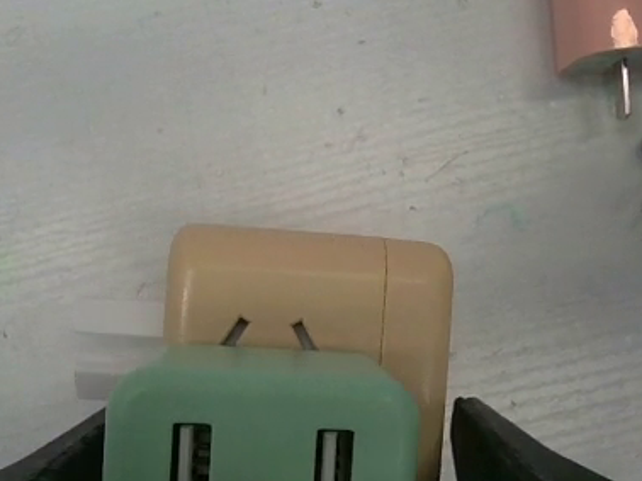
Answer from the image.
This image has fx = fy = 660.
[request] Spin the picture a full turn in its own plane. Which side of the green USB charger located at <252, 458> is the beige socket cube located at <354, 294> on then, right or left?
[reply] right
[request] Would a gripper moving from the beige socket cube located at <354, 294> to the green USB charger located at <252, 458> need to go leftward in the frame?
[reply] yes
